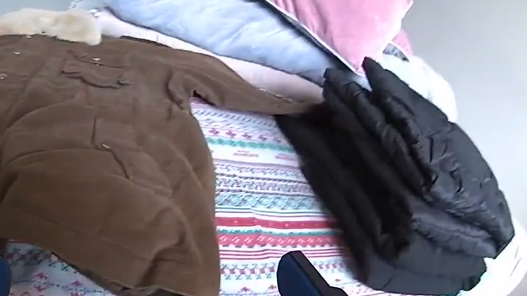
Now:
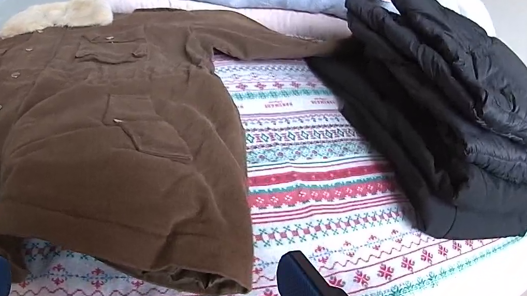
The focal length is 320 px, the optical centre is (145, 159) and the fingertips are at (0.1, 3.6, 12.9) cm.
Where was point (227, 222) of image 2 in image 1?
[201, 255]
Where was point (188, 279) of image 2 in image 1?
out of view
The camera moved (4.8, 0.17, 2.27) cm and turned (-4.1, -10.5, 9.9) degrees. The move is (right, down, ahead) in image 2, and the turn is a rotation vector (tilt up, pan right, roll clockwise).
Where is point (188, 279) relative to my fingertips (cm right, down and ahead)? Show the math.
In image 1: out of view, so can't triangulate
Depth by eye ≈ 22.0 cm
Right of the camera ≈ 3.1 cm
Down from the camera ≈ 8.7 cm
Offset = (right, down, depth) - fingertips = (3.1, 8.7, 22.0) - (0.1, 3.6, 12.9) = (3.0, 5.1, 9.1) cm
Between the fingers? no
